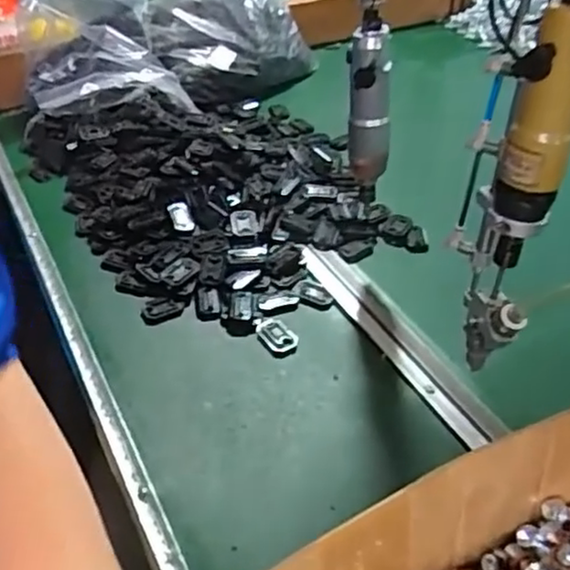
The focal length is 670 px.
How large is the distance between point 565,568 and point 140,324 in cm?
43.6

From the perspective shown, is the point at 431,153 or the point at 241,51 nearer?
the point at 241,51

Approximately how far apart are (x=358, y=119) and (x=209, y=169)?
9.48 inches

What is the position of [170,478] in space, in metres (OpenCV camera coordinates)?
(-0.094, 0.158, 0.554)

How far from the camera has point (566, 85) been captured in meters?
0.411

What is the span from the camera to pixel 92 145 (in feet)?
2.884

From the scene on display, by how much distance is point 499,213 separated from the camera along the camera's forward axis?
0.468 meters

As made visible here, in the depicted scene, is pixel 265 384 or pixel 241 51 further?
pixel 241 51

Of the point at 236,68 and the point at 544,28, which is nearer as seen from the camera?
the point at 544,28

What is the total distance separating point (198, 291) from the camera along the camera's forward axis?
0.704m

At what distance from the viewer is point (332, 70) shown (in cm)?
127.5

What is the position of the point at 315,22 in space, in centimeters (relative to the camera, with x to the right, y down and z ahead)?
(5.4, -46.9, 118.6)

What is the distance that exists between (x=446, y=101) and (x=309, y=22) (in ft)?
0.936

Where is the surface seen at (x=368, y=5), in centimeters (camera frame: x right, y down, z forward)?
(7.2, -24.2, 57.6)

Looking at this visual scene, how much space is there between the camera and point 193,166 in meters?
0.819

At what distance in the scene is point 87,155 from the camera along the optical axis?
0.875m

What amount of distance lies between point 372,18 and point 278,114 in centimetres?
42.9

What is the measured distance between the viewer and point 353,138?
65.3cm

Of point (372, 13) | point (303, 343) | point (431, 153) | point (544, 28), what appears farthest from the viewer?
point (431, 153)

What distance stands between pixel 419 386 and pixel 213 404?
186 millimetres

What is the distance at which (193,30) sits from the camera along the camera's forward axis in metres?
1.012

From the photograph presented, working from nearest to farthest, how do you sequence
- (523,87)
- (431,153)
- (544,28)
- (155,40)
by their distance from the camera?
(544,28) < (523,87) < (155,40) < (431,153)

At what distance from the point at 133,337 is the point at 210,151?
10.99 inches
